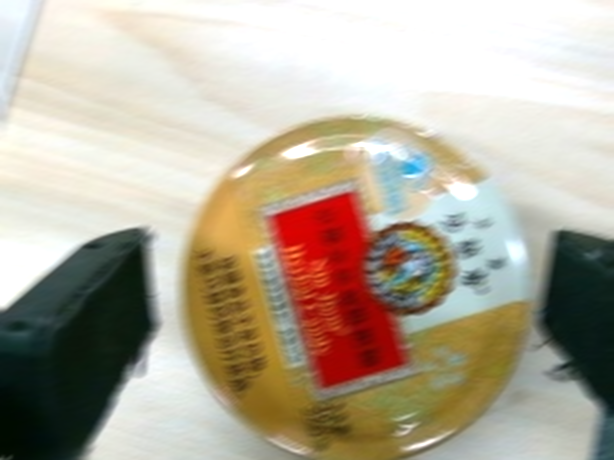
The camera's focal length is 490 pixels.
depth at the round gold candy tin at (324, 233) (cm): 9.8
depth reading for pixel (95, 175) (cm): 12.6
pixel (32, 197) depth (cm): 12.7
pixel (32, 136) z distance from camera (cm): 12.8
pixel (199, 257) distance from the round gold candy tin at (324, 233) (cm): 2.6
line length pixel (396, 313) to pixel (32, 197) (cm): 9.8
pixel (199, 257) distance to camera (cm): 9.9
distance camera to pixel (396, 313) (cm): 9.7
